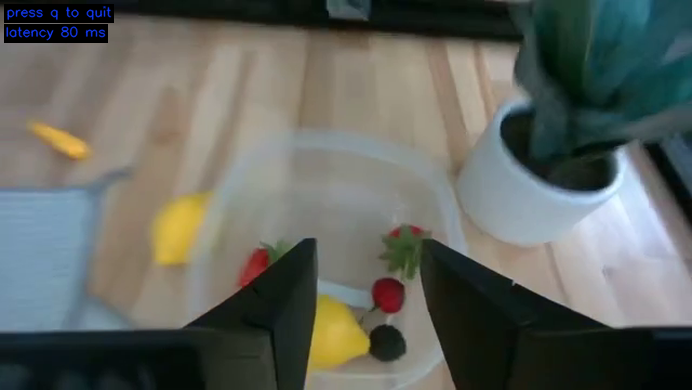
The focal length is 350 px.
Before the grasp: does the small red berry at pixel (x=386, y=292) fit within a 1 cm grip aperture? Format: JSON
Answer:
{"value": false}
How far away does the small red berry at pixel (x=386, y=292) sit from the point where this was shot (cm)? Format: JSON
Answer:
{"value_cm": 22.9}
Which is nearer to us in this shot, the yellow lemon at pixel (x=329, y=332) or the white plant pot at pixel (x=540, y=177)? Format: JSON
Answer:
{"value": "yellow lemon"}
